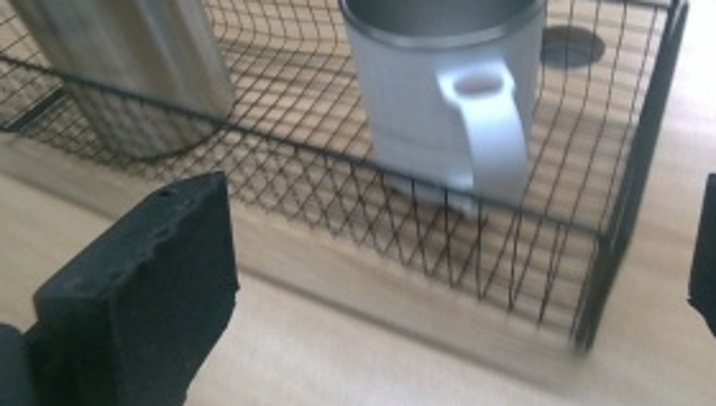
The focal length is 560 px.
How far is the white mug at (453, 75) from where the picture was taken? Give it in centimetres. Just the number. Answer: 20.1
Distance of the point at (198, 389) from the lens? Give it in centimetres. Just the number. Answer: 24.2
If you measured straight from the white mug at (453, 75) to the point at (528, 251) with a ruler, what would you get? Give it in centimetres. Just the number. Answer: 9.8
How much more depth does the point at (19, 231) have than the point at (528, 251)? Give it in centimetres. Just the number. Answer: 6.8
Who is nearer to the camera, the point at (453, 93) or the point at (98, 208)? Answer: point at (453, 93)
